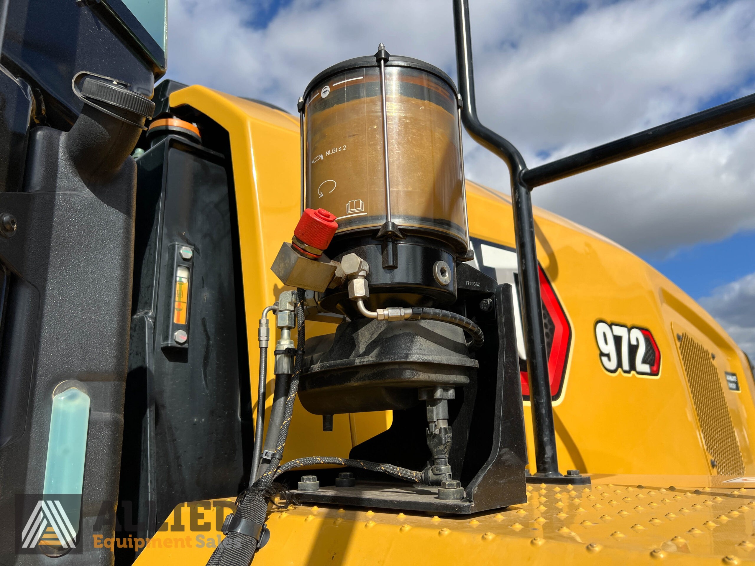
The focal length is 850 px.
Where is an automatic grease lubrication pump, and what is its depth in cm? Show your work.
Position in the image: (390, 308)
Edges: (379, 47), (405, 508)
Size in pixels = sqrt((405 - 379)^2 + (508 - 47)^2) = 462 px
True size ≈ 50.5 cm
Depth = focal length * true size / size in pixels = 850 * 50.5 / 462 = 92.9 cm
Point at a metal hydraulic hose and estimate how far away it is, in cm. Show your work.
Position in the image: (261, 391)
Edges: (251, 484), (267, 306)
Size in pixels = sqrt((267 - 251)^2 + (484 - 306)^2) = 179 px
True size ≈ 20.2 cm
Depth = focal length * true size / size in pixels = 850 * 20.2 / 179 = 95.9 cm
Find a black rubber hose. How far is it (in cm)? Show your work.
Position in the image: (352, 465)
Edges: (280, 466), (422, 472)
Size in pixels = sqrt((422 - 280)^2 + (472 - 466)^2) = 142 px
True size ≈ 15.2 cm
Depth = focal length * true size / size in pixels = 850 * 15.2 / 142 = 91.0 cm
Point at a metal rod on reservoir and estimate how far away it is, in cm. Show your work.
Position in the image: (384, 124)
Edges: (381, 43), (389, 221)
Size in pixels = sqrt((389 - 381)^2 + (221 - 43)^2) = 178 px
True size ≈ 20.1 cm
Depth = focal length * true size / size in pixels = 850 * 20.1 / 178 = 96.0 cm
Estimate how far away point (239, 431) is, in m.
1.051
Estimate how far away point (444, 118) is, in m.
0.987
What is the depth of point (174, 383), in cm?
100.6
